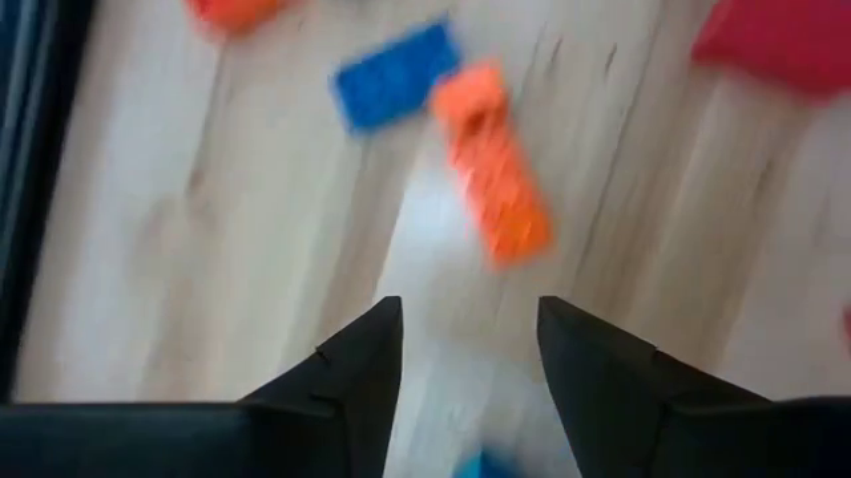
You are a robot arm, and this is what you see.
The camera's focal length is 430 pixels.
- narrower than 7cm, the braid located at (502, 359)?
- I can't tell, because I don't see any braid.
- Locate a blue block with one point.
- (396, 76)
